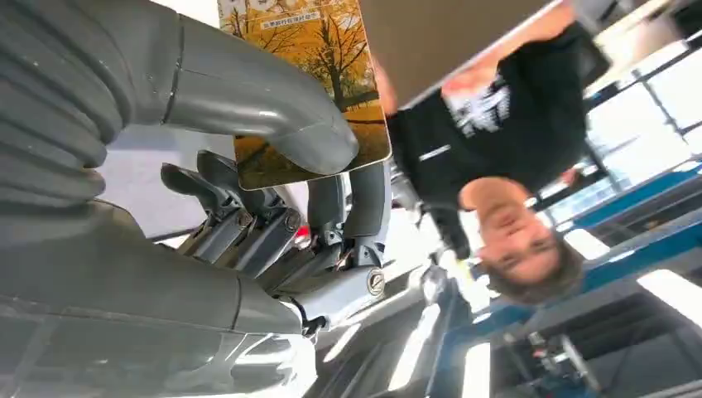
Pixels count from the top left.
Tell me how far into the scene the surface at (441, 245) sits, measured from the camera. Roughly is fine. roughly 2.0m
does the surface at (446, 239) exceed 1m in distance from the camera
Return a boolean. true
